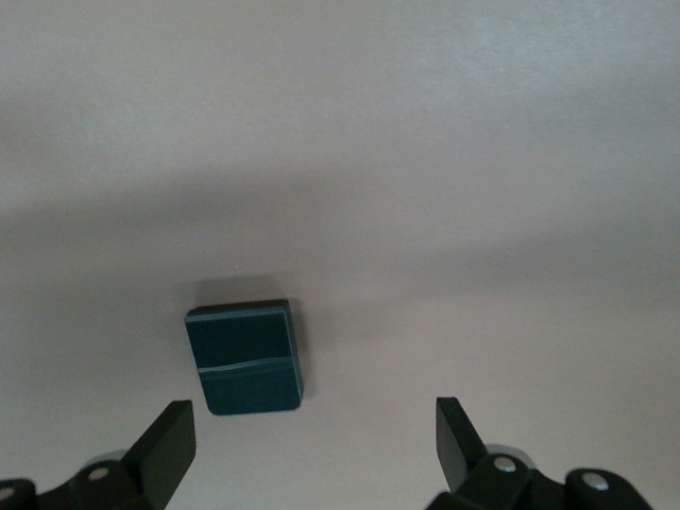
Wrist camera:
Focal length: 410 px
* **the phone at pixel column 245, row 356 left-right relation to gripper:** left
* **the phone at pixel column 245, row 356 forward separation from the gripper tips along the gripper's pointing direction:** 116 millimetres
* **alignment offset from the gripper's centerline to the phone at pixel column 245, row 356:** left: 54 millimetres, then down: 22 millimetres
